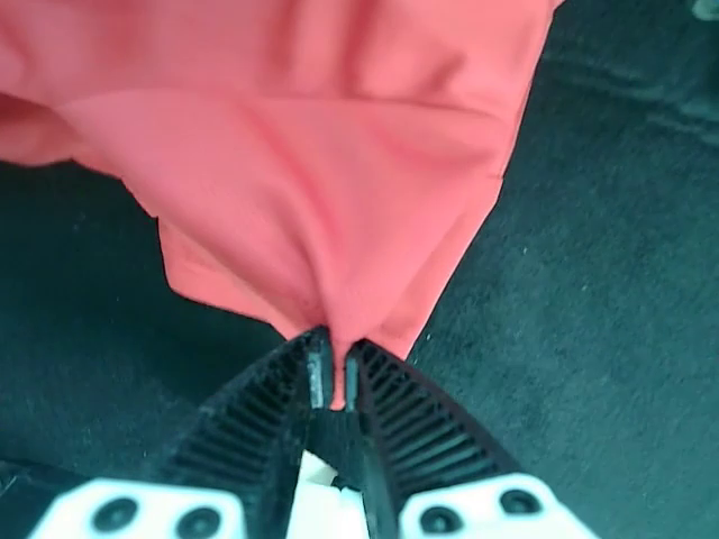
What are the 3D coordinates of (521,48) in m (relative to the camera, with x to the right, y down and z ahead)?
(0.053, -0.078, 0.180)

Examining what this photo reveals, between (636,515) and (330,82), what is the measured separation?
0.854 feet

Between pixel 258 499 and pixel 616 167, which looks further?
pixel 616 167

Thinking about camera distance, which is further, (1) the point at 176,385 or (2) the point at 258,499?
(1) the point at 176,385

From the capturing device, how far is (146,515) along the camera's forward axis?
0.072 m

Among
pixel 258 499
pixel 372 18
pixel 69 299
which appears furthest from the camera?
pixel 69 299

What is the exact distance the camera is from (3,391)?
0.246 meters

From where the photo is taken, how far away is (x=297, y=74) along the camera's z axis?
6.91 inches

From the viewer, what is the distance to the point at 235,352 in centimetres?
23.5

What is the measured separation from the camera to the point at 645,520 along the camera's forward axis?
0.264 metres

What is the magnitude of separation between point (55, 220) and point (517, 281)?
0.199 m

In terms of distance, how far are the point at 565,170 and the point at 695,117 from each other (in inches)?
2.03

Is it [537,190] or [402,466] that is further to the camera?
[537,190]

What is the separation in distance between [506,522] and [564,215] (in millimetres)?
160

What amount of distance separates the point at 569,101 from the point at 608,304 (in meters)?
0.089

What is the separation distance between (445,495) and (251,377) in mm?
49

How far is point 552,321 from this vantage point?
0.227 m

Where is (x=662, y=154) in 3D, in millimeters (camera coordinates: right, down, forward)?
(114, -45, 200)

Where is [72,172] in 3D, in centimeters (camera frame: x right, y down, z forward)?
(-12.3, -4.0, 20.8)

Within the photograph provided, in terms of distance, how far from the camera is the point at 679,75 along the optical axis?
190 millimetres

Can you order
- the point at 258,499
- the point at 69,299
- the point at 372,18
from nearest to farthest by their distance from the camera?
the point at 258,499 < the point at 372,18 < the point at 69,299

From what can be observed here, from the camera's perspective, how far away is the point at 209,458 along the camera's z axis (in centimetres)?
8.7

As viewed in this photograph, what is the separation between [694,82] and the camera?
19.1 cm
